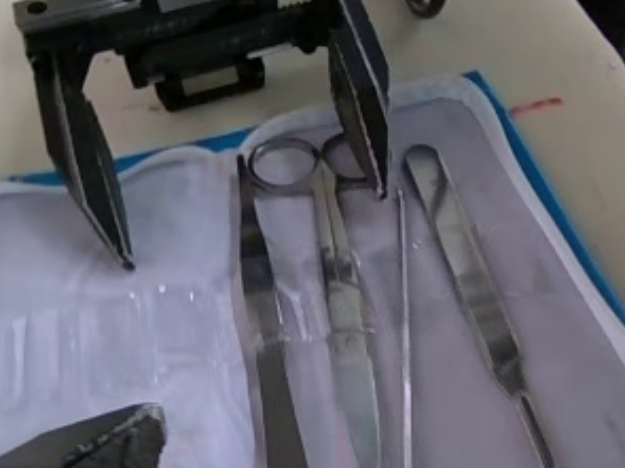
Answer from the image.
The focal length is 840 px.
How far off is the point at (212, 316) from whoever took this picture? The camera is separated from the point at (212, 316) by 21.6cm.
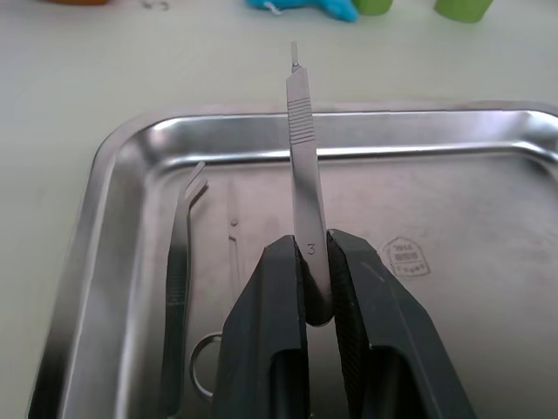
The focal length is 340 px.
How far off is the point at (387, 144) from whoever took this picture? The camera is separated from the point at (387, 144) by 21.6cm.
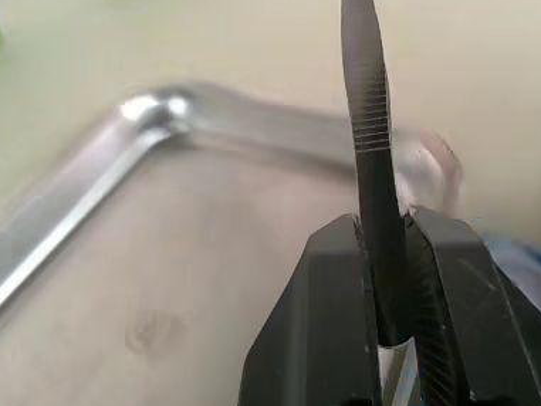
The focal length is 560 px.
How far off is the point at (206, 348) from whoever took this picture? The camera is separated from the point at (206, 348) by 23.9cm.
